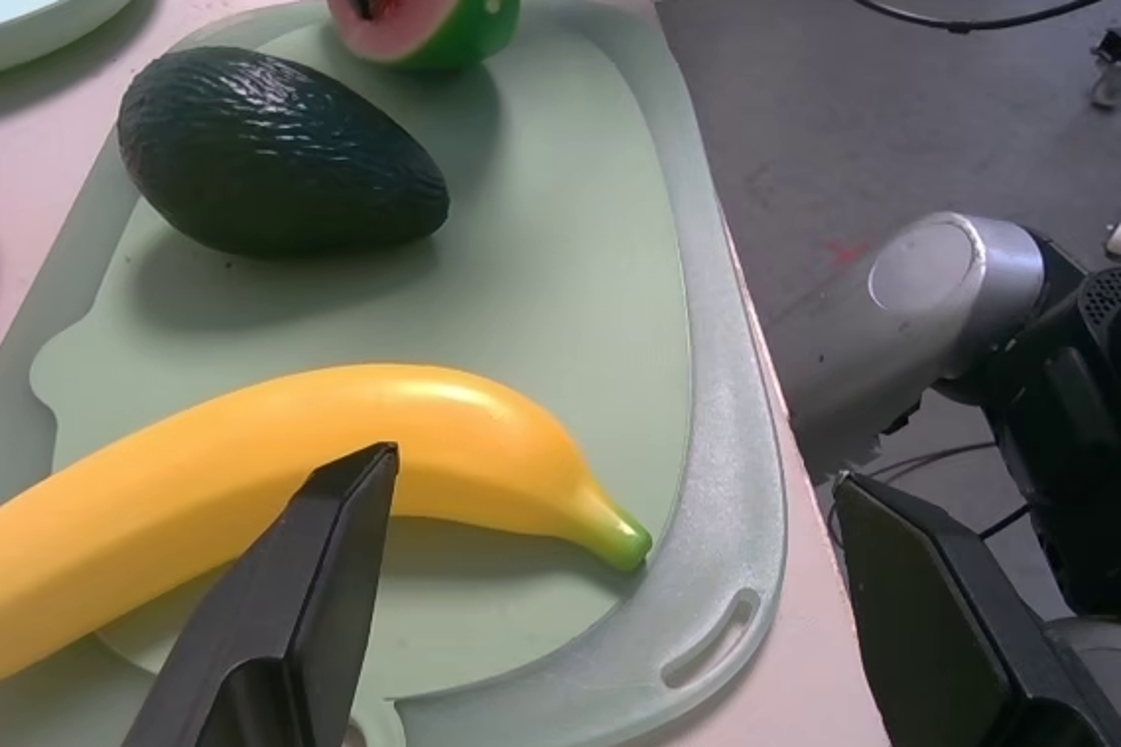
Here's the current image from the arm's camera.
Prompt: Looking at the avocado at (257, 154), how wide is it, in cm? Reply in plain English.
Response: For the avocado at (257, 154), the width is 5.6 centimetres.

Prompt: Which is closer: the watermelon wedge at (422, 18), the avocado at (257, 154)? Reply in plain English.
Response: Between the watermelon wedge at (422, 18) and the avocado at (257, 154), the one closer to the camera is the avocado.

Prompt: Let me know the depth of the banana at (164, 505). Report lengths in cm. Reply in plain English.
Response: The estimated depth of the banana at (164, 505) from the camera is 16.4 centimetres.

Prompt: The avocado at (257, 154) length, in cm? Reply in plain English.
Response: Measured end to end, the avocado at (257, 154) is approximately 8.7 centimetres.

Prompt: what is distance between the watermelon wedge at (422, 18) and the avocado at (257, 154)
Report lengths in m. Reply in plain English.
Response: The Euclidean distance from the watermelon wedge at (422, 18) to the avocado at (257, 154) measures 0.095 metres.

